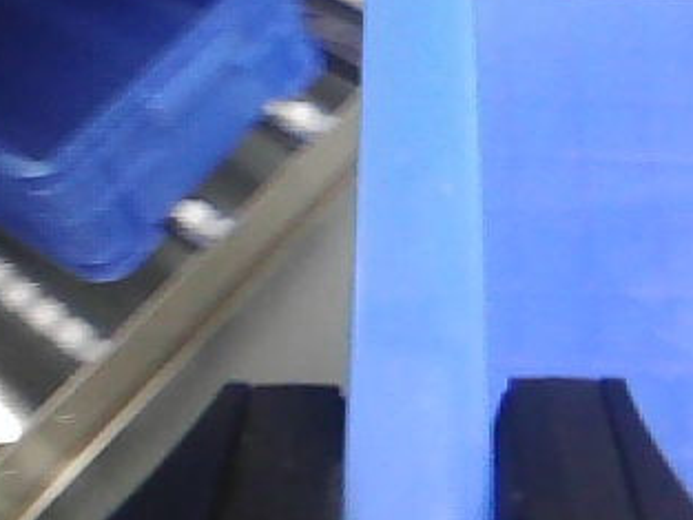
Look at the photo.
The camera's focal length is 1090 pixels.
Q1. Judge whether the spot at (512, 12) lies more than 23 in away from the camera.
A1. No.

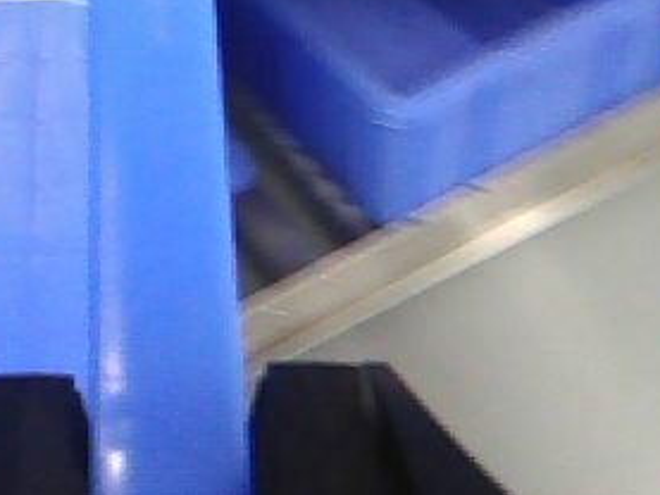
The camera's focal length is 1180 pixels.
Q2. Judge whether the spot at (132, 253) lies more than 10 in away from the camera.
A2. No.

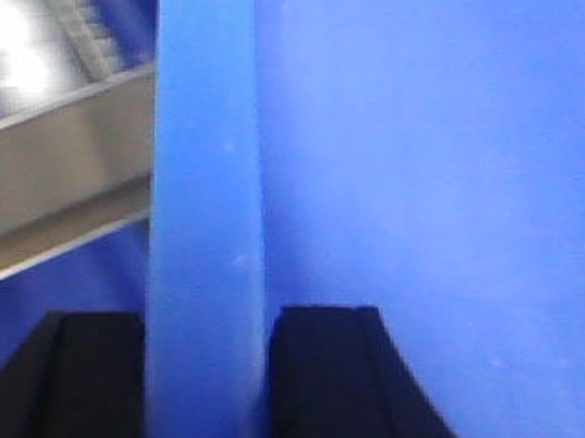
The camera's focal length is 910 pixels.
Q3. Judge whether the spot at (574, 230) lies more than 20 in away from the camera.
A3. No.

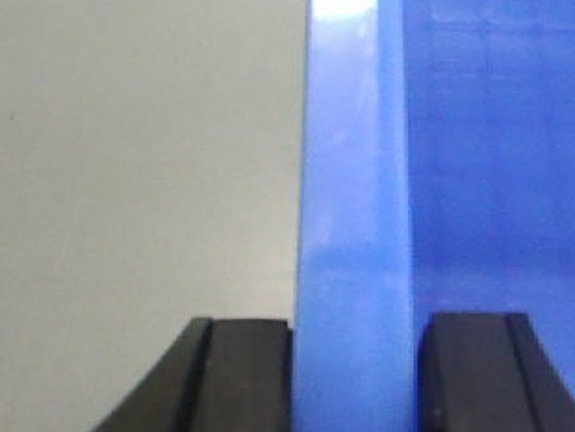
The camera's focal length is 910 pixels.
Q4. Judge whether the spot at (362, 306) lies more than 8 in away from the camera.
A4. No.

